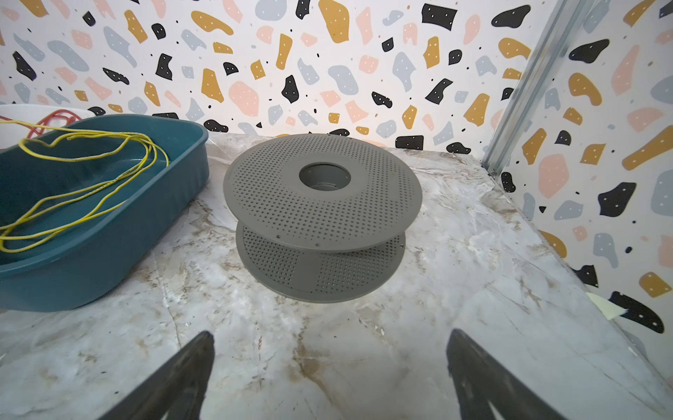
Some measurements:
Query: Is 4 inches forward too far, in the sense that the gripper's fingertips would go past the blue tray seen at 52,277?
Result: yes
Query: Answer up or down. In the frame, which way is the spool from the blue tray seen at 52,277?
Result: up
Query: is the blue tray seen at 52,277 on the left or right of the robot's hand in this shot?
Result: left
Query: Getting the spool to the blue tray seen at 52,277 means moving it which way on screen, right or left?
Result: left
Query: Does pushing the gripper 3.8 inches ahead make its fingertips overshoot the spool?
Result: no
